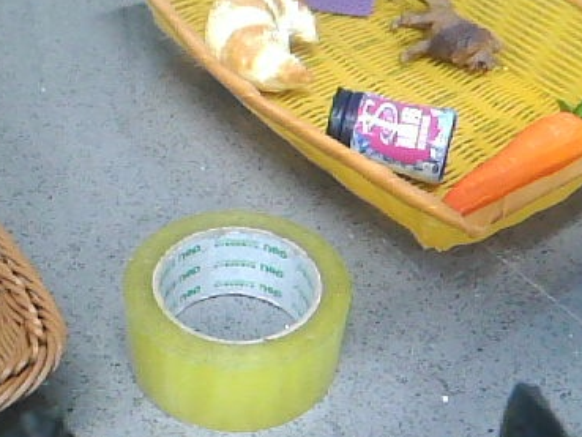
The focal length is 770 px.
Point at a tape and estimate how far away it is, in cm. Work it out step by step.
Location: (232, 385)
Opposite edges: (126, 321), (344, 321)
Size in pixels = 344 - 126 = 218 px
Physical size ≈ 10.1 cm
Distance from the camera = focal length × physical size / size in pixels = 770 × 10.1 / 218 = 35.7 cm
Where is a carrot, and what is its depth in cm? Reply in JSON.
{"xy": [557, 138], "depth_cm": 49.9}
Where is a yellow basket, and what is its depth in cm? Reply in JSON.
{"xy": [571, 49], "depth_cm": 60.1}
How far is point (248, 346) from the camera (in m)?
0.348
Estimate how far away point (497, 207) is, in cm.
39.5
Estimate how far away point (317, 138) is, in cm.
44.3
